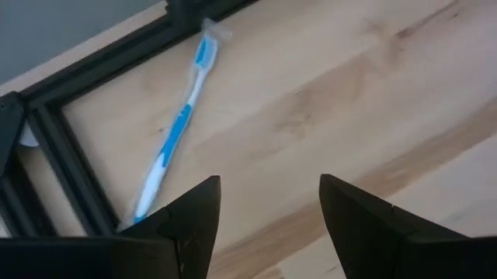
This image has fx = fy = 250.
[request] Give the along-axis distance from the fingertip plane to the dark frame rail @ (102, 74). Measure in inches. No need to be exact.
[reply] 6 inches
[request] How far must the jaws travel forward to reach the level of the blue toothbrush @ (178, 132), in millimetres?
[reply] 128 millimetres
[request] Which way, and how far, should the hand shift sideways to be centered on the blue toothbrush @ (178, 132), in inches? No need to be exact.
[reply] Left: 3 inches
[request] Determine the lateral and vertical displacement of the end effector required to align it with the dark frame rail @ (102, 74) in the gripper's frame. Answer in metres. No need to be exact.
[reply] Left: 0.15 metres, up: 0.04 metres
